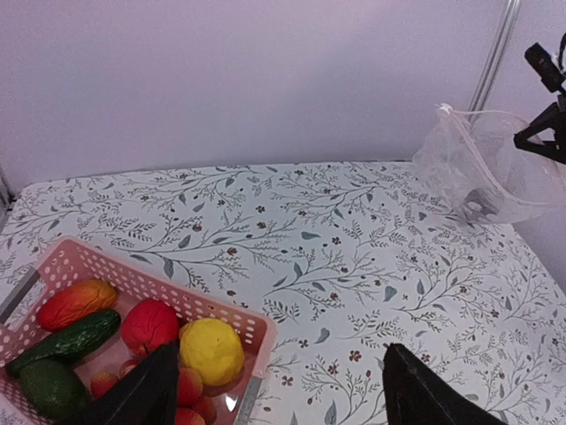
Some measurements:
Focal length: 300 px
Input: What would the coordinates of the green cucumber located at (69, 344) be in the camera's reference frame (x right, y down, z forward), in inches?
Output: -9.4, 6.1, 10.3
